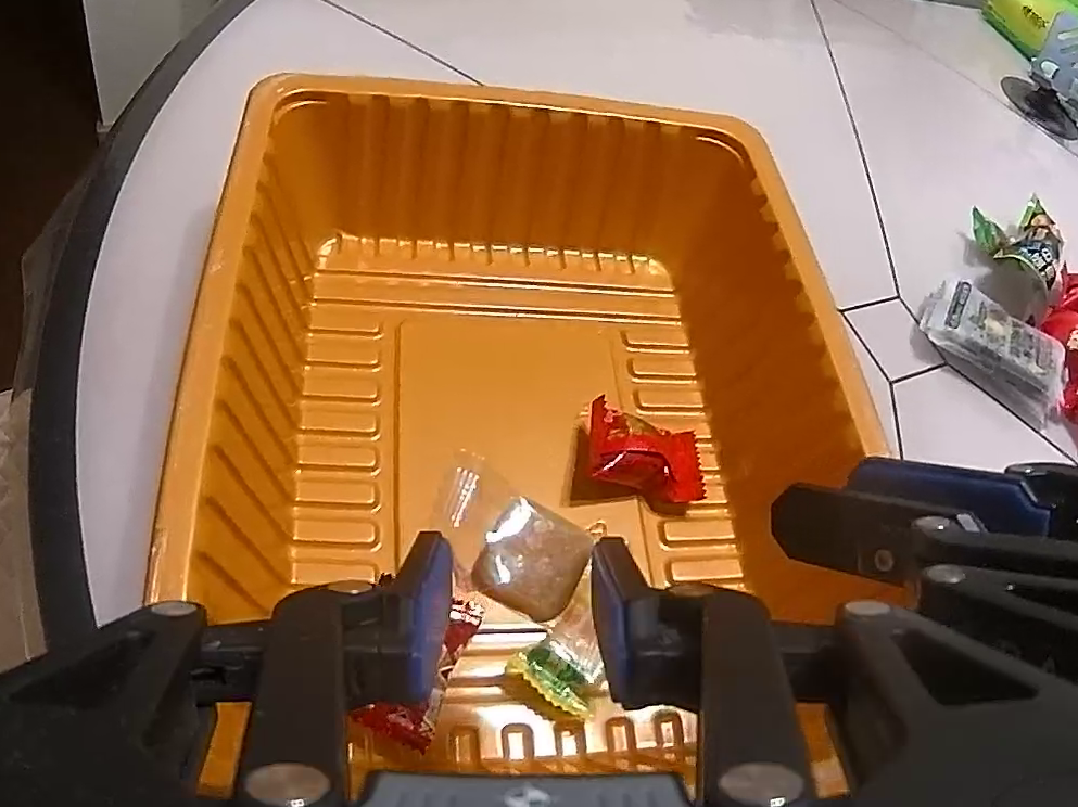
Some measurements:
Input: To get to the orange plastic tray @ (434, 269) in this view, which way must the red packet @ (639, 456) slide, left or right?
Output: left
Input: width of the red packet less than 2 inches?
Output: yes
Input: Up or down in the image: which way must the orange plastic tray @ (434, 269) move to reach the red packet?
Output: down
